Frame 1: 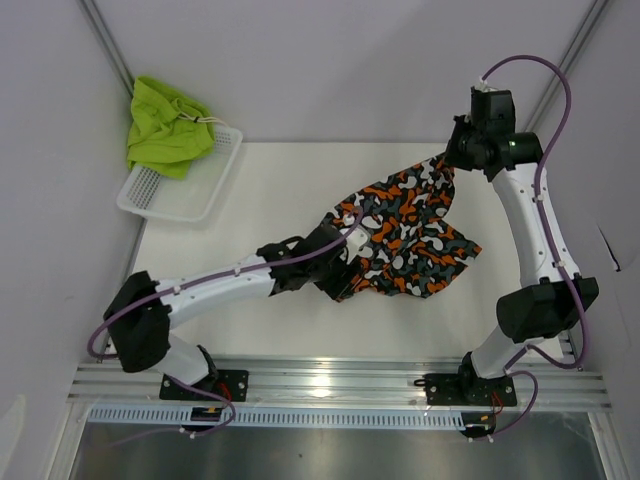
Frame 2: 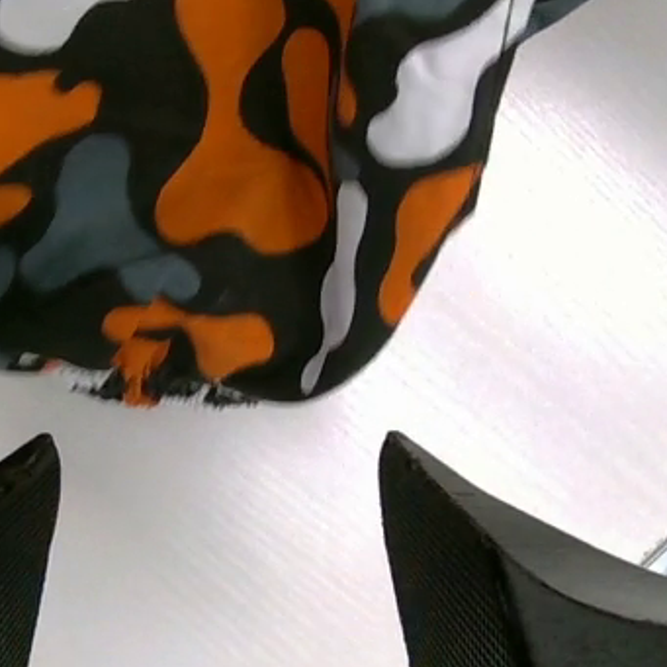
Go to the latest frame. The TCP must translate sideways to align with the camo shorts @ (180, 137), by 1 centimeter left.
